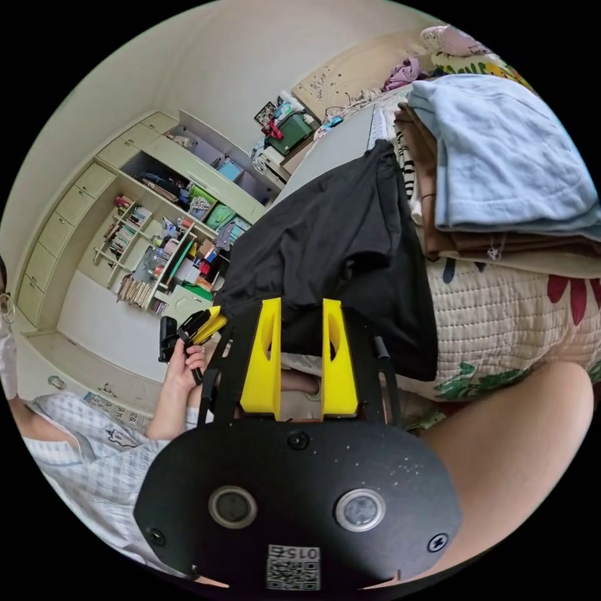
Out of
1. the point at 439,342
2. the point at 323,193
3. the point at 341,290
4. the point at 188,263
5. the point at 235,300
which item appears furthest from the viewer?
the point at 188,263

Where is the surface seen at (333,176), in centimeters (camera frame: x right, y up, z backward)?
(6.6, 23.2, -26.9)

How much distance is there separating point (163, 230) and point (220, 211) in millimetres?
876

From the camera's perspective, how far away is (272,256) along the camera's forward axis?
32.4cm

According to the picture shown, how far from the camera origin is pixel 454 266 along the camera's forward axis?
0.12m

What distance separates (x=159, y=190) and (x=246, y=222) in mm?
1324

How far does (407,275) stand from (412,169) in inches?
5.28

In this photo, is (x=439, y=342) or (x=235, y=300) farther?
(x=235, y=300)

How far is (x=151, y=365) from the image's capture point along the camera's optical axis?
1.94m

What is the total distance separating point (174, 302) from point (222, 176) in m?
1.85

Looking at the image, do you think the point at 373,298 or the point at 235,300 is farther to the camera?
the point at 235,300

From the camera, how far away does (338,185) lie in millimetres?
246

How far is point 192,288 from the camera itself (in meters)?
2.00

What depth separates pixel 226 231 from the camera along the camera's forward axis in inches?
63.72

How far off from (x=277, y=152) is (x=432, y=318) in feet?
7.73

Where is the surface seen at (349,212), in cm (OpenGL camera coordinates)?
(6.7, 11.9, -20.6)

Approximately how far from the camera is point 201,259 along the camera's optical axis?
7.268 ft

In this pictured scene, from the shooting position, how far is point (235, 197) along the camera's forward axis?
2.15 m

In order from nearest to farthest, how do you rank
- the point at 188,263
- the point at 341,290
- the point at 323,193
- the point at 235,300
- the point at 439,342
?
the point at 439,342, the point at 341,290, the point at 323,193, the point at 235,300, the point at 188,263

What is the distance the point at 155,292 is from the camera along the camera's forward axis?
5.295ft

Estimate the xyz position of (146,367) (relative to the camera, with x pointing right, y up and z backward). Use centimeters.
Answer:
(-219.1, -91.2, -189.4)

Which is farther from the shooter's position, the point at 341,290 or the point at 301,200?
the point at 301,200

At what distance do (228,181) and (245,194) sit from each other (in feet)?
1.04
